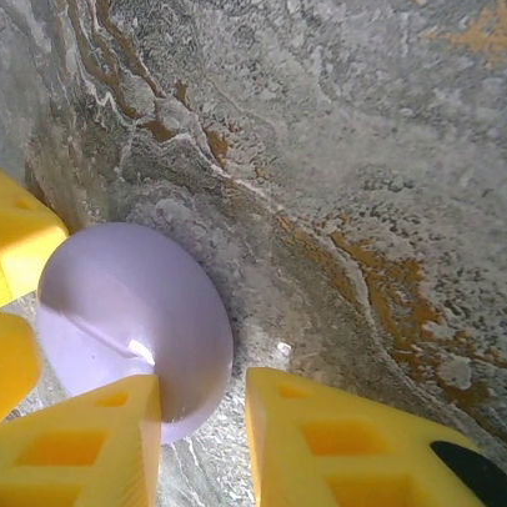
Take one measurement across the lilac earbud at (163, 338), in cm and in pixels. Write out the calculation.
Physical size ≈ 4.7 cm
Endpoints: (41, 276), (230, 373)
Size in the image = √((230 - 41)² + (373 - 276)²) = 212 px
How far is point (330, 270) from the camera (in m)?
0.085
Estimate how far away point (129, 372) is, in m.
0.096
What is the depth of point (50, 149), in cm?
13.0
